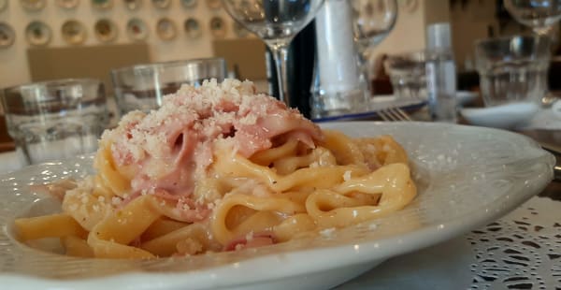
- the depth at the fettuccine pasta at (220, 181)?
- That's 34 cm.
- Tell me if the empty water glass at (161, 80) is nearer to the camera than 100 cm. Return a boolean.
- true
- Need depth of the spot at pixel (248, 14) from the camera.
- I'd estimate 45 cm.
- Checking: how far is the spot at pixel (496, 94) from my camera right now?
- The depth is 57 cm.
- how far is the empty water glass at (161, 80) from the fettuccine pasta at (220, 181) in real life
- My estimate is 23 cm.
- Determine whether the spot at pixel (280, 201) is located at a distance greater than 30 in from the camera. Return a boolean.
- false
